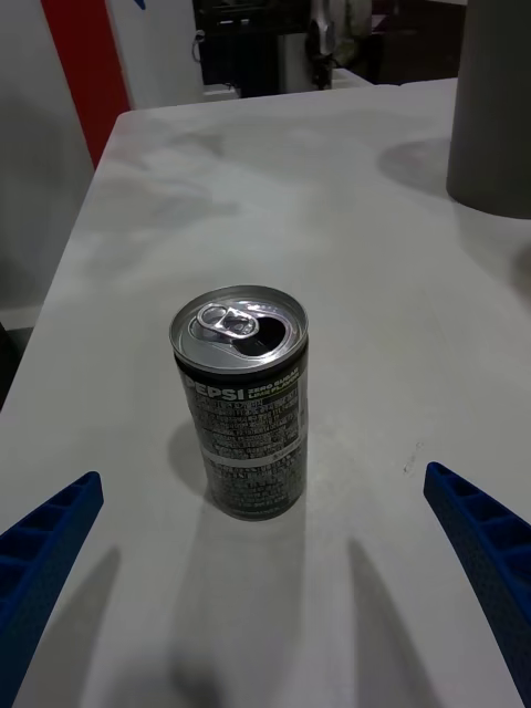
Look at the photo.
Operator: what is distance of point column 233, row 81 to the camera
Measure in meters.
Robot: About 2.498 m.
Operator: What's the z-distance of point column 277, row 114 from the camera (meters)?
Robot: About 0.800 m.
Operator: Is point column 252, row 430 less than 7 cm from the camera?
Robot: No.
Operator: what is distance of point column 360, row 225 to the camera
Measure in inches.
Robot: About 17.6 in.
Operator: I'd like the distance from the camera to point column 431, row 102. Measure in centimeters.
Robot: About 80.6 cm.
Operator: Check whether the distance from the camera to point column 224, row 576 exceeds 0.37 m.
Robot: No.
